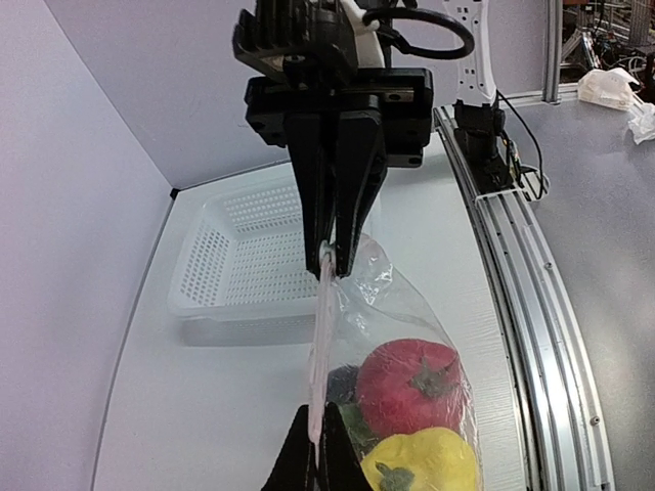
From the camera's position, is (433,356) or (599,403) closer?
(433,356)

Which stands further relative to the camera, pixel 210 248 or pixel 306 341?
pixel 210 248

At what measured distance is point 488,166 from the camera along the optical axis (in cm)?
60.2

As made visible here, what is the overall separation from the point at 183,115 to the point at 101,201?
28.6 cm

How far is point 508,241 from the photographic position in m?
0.510

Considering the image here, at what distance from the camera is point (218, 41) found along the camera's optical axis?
63.6cm

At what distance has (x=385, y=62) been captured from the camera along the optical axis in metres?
0.172

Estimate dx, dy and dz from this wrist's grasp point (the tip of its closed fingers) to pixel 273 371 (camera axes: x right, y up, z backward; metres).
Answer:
(-0.068, -0.152, -0.417)

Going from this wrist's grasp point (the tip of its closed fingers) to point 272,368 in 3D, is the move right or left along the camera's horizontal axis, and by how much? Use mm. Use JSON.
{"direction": "left", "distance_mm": 70}

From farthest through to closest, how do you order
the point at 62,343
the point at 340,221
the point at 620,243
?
the point at 62,343 > the point at 620,243 > the point at 340,221

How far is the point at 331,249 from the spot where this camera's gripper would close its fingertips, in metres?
0.090

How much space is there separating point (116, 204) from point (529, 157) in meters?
0.920

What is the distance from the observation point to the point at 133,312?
705 millimetres

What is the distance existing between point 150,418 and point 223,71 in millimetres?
719

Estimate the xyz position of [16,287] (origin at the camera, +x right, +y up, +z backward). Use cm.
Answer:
(-52.5, -8.5, -44.5)

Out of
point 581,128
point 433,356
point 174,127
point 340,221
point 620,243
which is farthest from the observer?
point 174,127

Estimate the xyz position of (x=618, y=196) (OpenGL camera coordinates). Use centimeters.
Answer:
(56.0, 7.9, -47.6)

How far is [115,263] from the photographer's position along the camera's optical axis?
2.290 ft

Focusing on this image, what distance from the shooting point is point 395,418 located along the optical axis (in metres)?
0.188

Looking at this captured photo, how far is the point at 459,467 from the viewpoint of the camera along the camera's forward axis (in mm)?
165

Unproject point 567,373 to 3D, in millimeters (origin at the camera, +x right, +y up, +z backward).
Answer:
(331, -178, -355)

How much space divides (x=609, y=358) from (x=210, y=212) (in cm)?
72.6

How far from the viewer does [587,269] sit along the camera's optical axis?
1.410 ft

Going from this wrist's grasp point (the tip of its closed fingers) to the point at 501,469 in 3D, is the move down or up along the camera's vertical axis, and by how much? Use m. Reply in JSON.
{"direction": "down", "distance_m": 0.231}

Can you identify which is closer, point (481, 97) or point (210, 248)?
point (481, 97)

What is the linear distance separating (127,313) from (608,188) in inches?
40.96

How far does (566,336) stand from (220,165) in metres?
0.856
